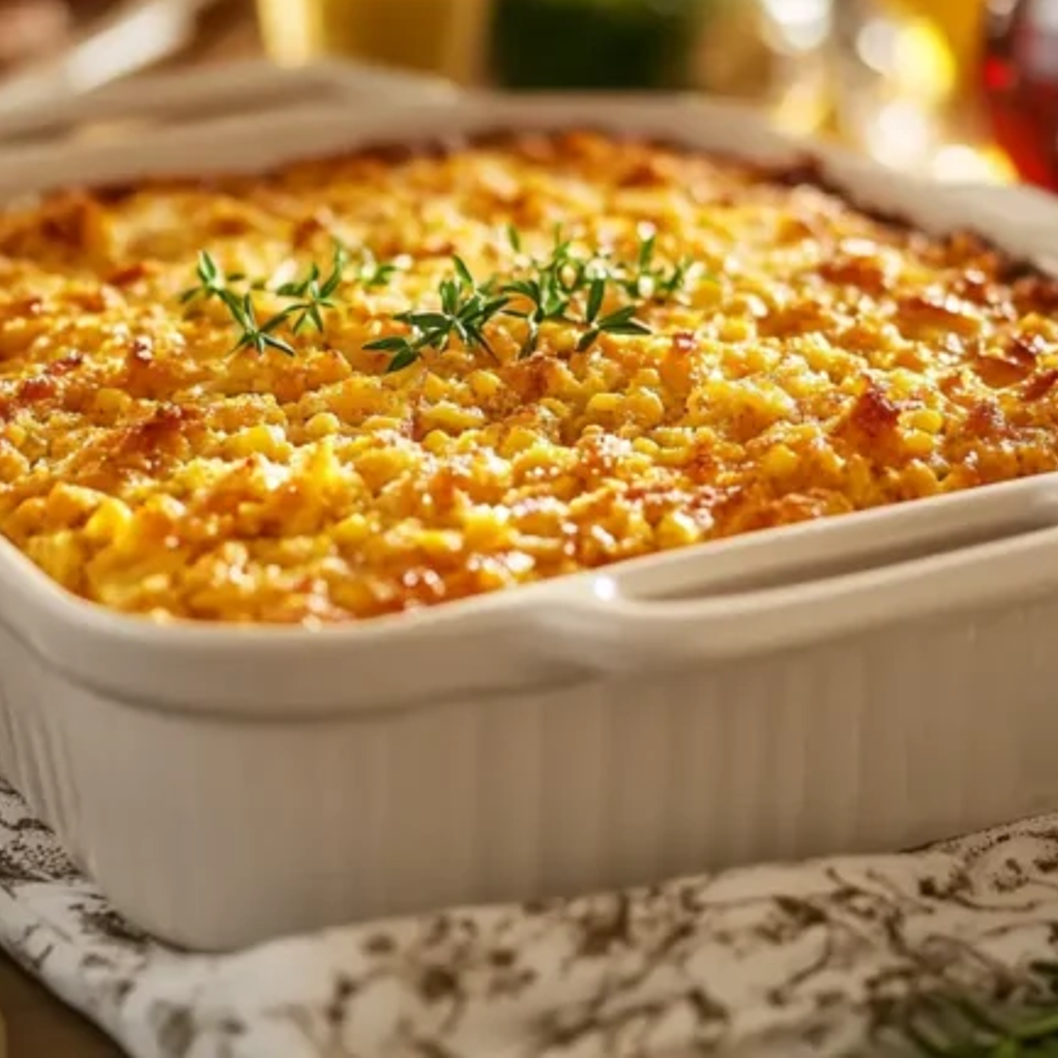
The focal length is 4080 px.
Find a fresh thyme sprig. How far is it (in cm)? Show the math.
Location: (460, 296)
Edges: (182, 301), (682, 291)
Size in the image = sqrt((682 - 182)^2 + (301 - 291)^2) = 500 px
Physical size: about 11.5 cm
Distance = focal length * physical size / size in the image = 4080 * 11.5 / 500 = 93.8 cm
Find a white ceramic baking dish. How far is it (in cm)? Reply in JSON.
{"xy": [577, 660], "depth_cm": 77.4}
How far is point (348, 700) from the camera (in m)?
0.771
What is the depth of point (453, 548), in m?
0.817
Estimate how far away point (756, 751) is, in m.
0.814
